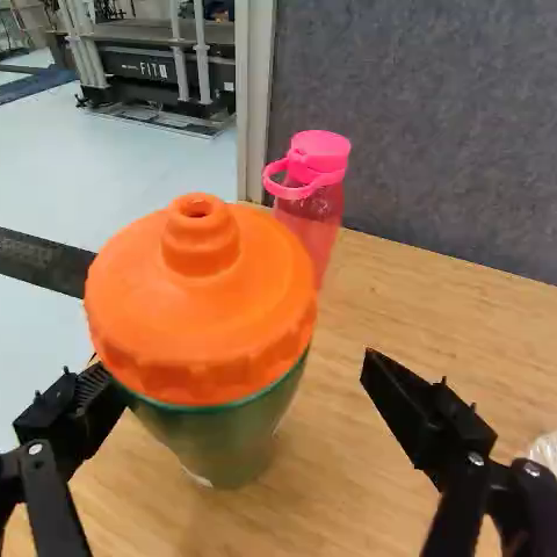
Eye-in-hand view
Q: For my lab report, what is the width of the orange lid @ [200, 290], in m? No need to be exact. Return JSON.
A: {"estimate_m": 0.11}
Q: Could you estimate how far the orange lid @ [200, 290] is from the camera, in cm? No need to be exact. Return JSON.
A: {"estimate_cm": 12}
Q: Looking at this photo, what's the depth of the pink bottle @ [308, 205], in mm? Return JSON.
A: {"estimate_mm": 231}
